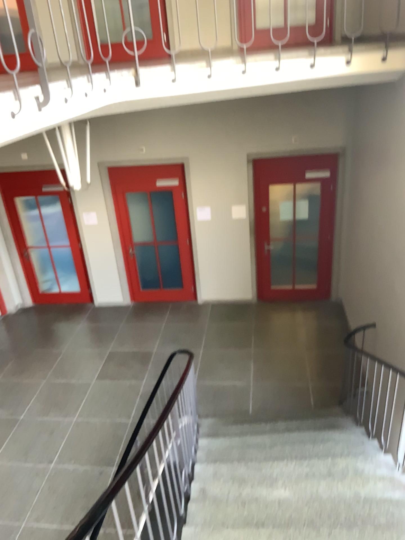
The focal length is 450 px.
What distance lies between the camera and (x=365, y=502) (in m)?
3.10

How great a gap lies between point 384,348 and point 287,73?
2.52 m

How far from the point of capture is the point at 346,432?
4.41 metres

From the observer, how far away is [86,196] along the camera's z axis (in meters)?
4.96

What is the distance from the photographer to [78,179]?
4.34m

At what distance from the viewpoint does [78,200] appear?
4957 millimetres

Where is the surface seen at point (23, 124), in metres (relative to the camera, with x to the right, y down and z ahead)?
(-0.95, -0.76, 2.41)

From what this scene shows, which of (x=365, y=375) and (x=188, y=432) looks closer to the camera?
(x=188, y=432)

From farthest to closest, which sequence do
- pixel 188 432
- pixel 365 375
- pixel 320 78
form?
1. pixel 365 375
2. pixel 320 78
3. pixel 188 432

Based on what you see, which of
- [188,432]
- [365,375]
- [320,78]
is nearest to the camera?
[188,432]

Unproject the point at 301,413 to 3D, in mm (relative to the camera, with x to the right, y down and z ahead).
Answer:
(1080, 1593, 4996)

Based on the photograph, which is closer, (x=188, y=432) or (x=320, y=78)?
(x=188, y=432)

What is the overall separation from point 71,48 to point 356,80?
2.34m

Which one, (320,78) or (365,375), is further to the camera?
(365,375)

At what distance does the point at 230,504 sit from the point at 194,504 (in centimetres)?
25

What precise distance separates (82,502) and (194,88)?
3.90 m

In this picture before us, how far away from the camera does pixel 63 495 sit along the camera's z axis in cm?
438

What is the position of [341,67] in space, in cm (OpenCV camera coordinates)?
(114, -165, 374)

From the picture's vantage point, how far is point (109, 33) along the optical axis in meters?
3.20

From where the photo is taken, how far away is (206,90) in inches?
143

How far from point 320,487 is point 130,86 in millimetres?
3273

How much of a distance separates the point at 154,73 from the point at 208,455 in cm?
325

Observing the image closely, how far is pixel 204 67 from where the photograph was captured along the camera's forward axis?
3.59 metres
